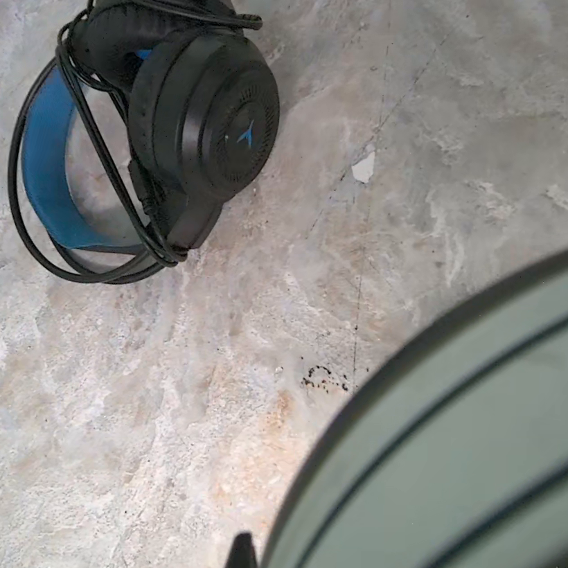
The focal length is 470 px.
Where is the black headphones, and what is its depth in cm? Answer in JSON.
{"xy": [155, 45], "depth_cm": 28.2}
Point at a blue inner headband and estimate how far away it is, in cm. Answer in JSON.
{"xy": [48, 123], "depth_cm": 37.0}
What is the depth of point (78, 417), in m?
0.370
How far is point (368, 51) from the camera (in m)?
0.333
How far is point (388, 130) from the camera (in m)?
0.323
